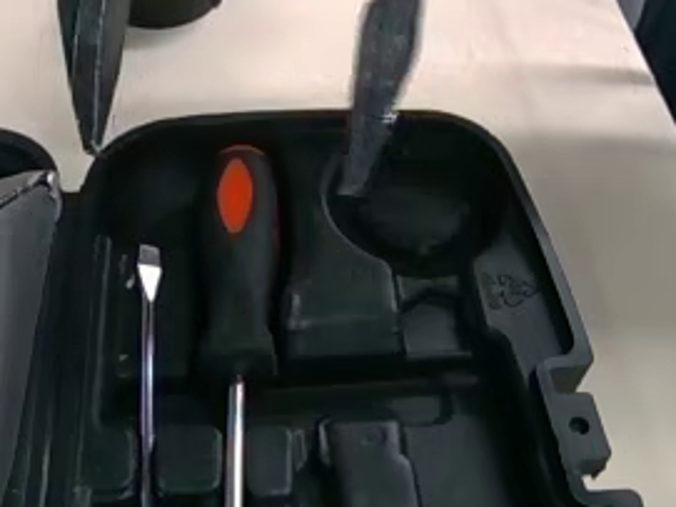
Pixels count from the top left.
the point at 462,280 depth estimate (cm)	29.9
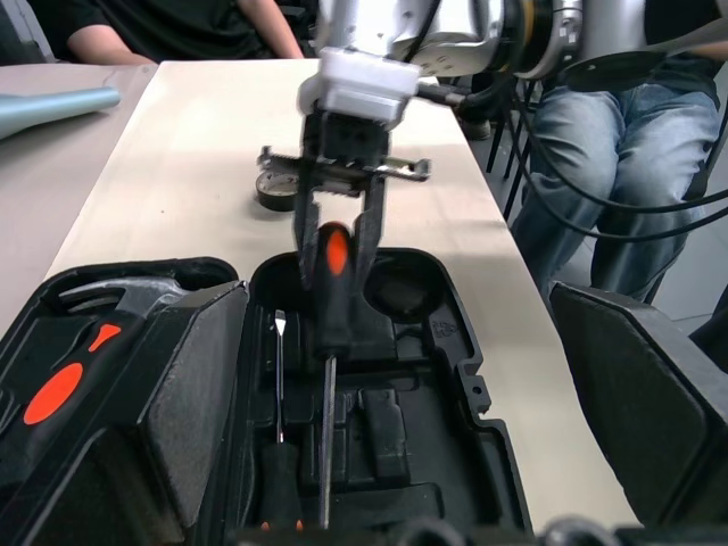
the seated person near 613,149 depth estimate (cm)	89.1
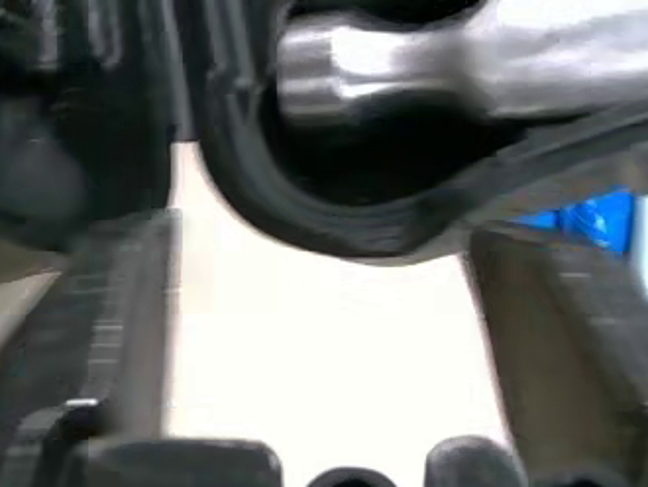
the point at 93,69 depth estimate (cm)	15.1
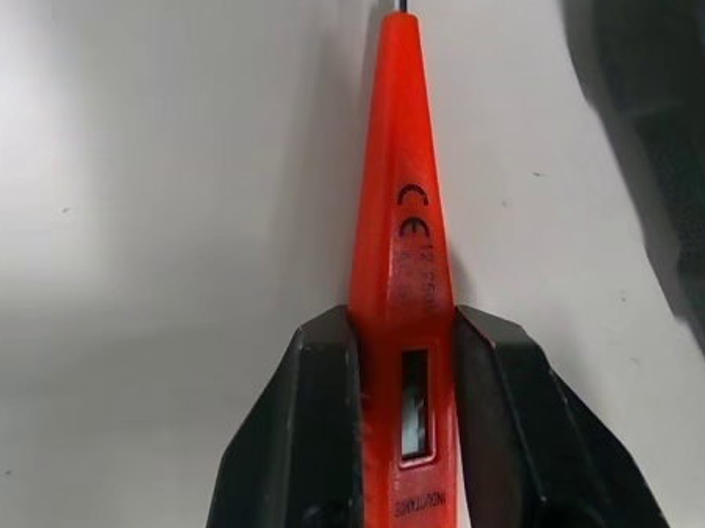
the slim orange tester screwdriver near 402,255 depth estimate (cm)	9.3
